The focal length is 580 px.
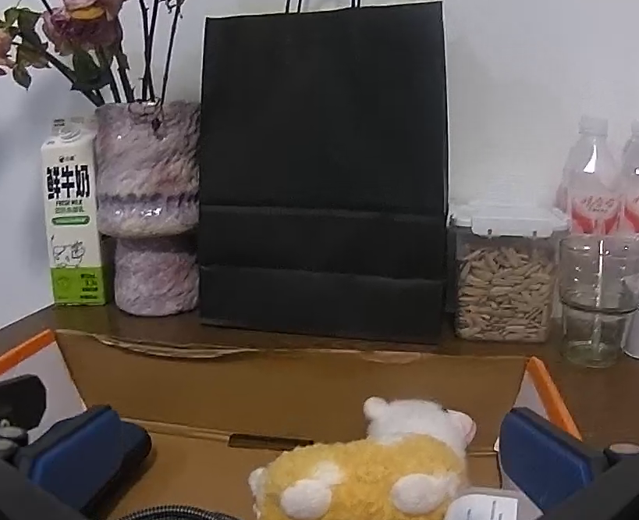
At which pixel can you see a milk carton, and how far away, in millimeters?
[72, 226], 671 millimeters

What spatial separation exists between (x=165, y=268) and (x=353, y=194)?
0.235 m

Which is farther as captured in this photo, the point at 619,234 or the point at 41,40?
the point at 41,40

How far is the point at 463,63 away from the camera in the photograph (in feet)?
2.012

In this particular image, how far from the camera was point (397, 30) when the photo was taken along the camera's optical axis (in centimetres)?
51.7

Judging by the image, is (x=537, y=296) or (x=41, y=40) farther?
(x=41, y=40)

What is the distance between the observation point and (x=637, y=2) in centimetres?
54.1

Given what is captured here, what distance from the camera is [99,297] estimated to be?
690 mm

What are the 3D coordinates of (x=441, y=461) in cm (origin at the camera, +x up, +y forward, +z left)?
(-9.3, 25.4, -5.7)

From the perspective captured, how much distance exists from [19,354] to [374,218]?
1.139ft

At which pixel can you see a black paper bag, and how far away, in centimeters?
(324, 171), 56.8 centimeters

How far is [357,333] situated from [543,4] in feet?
1.374

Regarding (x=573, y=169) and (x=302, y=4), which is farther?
(x=302, y=4)

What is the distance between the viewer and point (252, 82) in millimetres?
572

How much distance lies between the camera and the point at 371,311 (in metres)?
0.576

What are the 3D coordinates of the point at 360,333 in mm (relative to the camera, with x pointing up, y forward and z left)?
(-74, 582, -42)

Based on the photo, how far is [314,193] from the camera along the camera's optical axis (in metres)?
0.574

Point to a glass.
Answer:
(598, 300)

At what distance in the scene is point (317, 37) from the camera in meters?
0.547

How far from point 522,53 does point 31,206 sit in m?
0.712
